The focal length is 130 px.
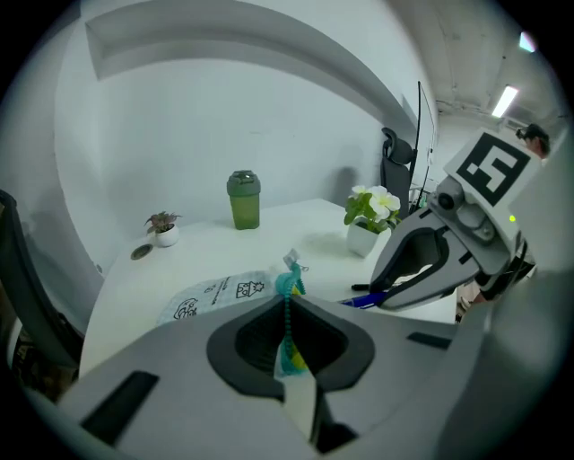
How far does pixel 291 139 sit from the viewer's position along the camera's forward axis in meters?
0.540

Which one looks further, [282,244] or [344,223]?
[282,244]

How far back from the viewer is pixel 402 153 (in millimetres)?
557

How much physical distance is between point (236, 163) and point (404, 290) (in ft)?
1.882

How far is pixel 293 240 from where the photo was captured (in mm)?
342

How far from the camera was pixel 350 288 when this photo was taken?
210mm

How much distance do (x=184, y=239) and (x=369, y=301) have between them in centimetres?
42.7

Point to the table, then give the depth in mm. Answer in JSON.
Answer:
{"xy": [202, 250], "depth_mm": 289}

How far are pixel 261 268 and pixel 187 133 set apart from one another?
490 mm

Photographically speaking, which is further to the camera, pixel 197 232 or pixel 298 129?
pixel 298 129

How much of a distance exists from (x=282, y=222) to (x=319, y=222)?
4.77 inches

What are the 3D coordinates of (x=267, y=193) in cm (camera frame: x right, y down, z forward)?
(-9.0, -16.1, 60.1)

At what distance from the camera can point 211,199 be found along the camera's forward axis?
1.571ft

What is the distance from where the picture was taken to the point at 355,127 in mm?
687

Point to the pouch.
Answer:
[211, 295]

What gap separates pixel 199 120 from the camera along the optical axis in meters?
0.334

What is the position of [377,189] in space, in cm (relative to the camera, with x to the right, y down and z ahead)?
(17.1, -7.6, 22.5)

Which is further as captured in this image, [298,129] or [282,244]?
[298,129]

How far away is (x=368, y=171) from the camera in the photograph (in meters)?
0.951
